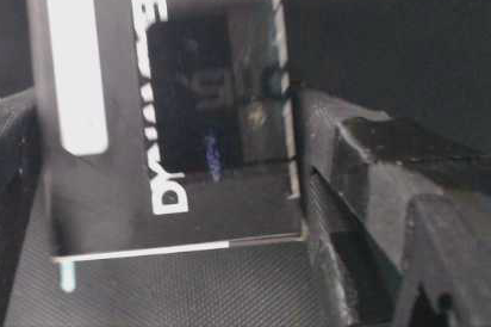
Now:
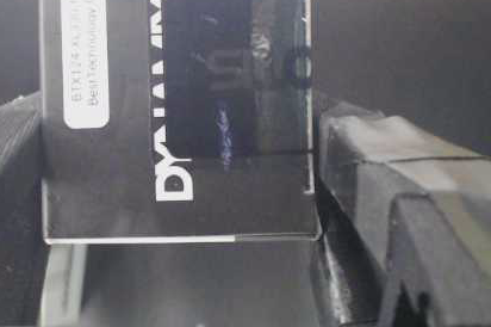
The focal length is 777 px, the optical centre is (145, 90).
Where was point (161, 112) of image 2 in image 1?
moved
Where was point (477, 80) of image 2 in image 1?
out of view
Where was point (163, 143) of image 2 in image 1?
moved
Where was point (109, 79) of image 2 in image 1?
moved
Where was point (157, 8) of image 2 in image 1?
moved
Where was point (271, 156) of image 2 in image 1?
moved
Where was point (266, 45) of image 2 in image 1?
moved
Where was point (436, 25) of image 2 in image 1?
out of view
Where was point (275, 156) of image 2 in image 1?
moved
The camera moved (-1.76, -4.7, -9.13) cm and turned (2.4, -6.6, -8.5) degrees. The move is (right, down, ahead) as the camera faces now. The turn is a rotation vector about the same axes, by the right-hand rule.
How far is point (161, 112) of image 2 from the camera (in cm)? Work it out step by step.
Same point in image 1: it moved, so can't triangulate
Depth ≈ 13.2 cm
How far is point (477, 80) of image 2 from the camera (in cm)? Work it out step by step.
Same point in image 1: out of view, so can't triangulate
Depth ≈ 29.7 cm
